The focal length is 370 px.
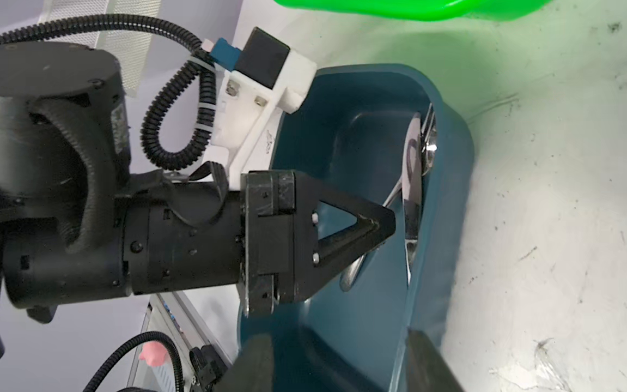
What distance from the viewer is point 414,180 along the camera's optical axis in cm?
25.7

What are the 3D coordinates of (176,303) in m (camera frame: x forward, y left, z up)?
(0.591, 0.204, -0.146)

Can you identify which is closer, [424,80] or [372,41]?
[424,80]

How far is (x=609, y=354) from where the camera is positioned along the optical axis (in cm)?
19.0

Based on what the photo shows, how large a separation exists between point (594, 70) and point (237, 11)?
54.0 cm

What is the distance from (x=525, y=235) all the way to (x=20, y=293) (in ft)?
0.871

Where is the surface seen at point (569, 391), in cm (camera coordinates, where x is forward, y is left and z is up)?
(20.3, -13.7, -9.6)

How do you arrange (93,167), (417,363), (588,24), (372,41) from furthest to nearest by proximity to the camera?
1. (372,41)
2. (588,24)
3. (93,167)
4. (417,363)

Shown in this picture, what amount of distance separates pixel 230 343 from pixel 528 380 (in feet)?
1.099

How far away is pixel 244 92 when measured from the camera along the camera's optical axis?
21.7 cm

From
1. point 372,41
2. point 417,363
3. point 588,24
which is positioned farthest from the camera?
point 372,41

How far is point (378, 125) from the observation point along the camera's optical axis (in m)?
0.313

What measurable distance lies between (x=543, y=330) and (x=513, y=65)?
0.506 feet

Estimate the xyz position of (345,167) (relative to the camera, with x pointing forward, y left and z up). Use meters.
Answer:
(0.341, -0.030, 0.027)

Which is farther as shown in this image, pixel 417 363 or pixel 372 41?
pixel 372 41

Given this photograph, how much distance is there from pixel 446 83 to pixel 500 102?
46 mm

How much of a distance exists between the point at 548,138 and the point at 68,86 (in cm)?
24.8

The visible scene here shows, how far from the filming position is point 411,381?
0.295 feet

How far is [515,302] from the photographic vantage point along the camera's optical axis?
0.741 feet

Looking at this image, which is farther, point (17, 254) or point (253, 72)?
point (253, 72)

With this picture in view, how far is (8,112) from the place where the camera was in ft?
0.432

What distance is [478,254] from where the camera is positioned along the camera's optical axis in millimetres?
244

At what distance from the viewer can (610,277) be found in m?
0.190
